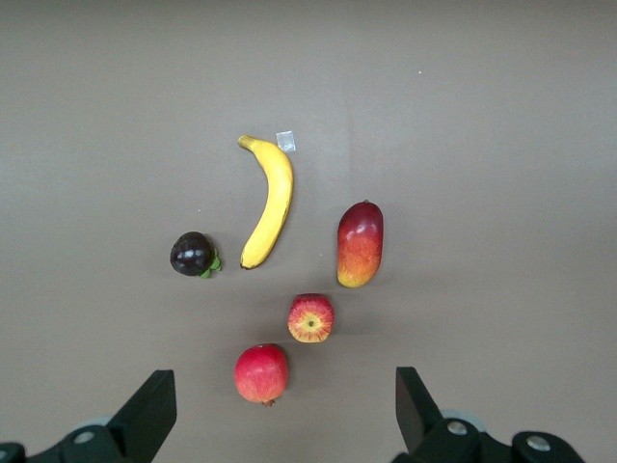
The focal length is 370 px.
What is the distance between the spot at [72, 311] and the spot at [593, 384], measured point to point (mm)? 810 mm
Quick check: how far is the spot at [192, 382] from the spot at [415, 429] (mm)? 538 mm
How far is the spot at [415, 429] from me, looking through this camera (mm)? 122 mm
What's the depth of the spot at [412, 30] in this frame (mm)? 524 mm
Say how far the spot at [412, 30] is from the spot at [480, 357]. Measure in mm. 491 mm
